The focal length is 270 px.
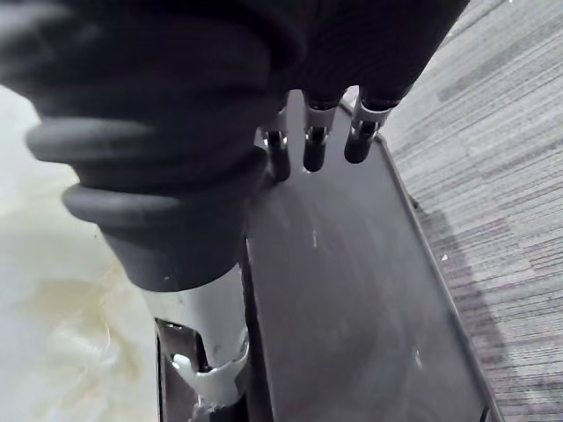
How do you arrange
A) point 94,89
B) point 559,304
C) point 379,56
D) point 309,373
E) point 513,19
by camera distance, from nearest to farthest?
1. point 94,89
2. point 379,56
3. point 309,373
4. point 559,304
5. point 513,19

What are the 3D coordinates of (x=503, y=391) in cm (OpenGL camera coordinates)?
(38.3, -28.7, -43.6)

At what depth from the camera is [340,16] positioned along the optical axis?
5.4 centimetres

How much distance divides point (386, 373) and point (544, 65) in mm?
623

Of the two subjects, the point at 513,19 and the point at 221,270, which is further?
the point at 513,19

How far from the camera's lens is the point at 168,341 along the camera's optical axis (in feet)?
0.226

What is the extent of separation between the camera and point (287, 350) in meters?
0.123

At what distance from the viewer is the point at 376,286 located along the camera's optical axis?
201mm

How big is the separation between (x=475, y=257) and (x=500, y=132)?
0.776ft

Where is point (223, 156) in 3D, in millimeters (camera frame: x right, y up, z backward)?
(-10, 13, -52)

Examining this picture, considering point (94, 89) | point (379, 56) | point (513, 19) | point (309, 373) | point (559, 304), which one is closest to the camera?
point (94, 89)

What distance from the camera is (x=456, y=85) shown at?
55.1cm

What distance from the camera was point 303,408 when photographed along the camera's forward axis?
118 mm

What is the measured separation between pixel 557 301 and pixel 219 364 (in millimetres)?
575

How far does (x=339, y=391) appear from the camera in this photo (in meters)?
0.137

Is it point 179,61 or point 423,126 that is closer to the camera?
point 179,61

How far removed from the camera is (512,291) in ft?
1.471

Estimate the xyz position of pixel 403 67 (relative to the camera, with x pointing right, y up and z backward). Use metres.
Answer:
(0.034, 0.041, -0.070)

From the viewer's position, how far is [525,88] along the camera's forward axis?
0.472 metres

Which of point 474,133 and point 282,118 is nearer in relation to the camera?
point 282,118

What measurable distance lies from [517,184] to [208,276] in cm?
60.0

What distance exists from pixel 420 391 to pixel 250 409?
15.3 centimetres

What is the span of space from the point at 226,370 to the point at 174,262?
0.130 ft
